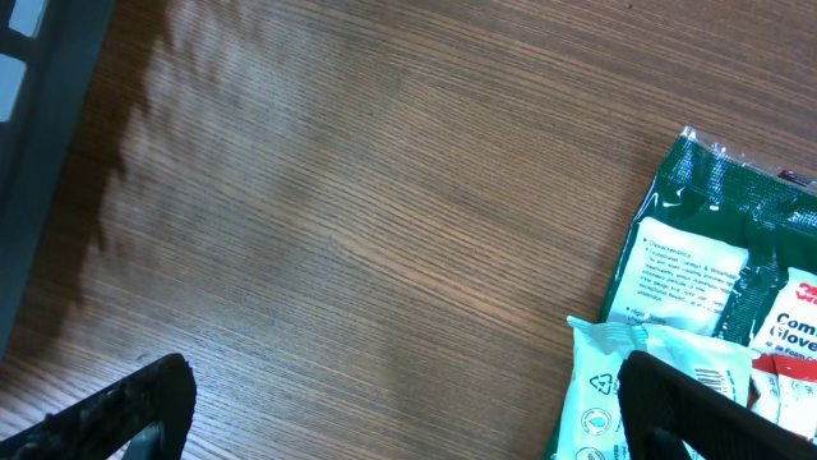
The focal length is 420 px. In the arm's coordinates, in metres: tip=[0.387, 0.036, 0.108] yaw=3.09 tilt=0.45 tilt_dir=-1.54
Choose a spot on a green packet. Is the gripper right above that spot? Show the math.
Green packet: at (716, 267)
Where the gripper would land: (416, 295)
Offset right in the picture ≈ 0.145 m
Offset up in the picture ≈ 0.018 m
Picture right, in the arm's axes = (cos(yaw), sin(yaw)) = (cos(3.09), sin(3.09)) = (-0.999, 0.052)
Picture up, in the arm's axes = (-sin(yaw), cos(yaw)) = (-0.052, -0.999)
Move = offset right × picture right + offset up × picture up = 0.145 × (-0.999, 0.052) + 0.018 × (-0.052, -0.999) = (-0.146, -0.010) m
Goal = tip + move = (0.387, 0.036) + (-0.146, -0.010) = (0.241, 0.026) m
Length of the move = √((-0.146)² + (-0.010)²) = 0.146 m
Lined up (within 0.02 m)? 0.146 ≥ 0.02, so no
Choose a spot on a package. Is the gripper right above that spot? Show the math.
Package: at (712, 359)
Where the gripper would land: (416, 295)
Offset right in the picture ≈ 0.134 m
Offset up in the picture ≈ -0.022 m
Picture right, in the arm's axes = (cos(yaw), sin(yaw)) = (cos(3.09), sin(3.09)) = (-0.999, 0.052)
Picture up, in the arm's axes = (-sin(yaw), cos(yaw)) = (-0.052, -0.999)
Move = offset right × picture right + offset up × picture up = 0.134 × (-0.999, 0.052) + (-0.022) × (-0.052, -0.999) = (-0.133, 0.029) m
Goal = tip + move = (0.387, 0.036) + (-0.133, 0.029) = (0.254, 0.065) m
Length of the move = √((-0.133)² + 0.029²) = 0.136 m
Lined up (within 0.02 m)? 0.136 ≥ 0.02, so no
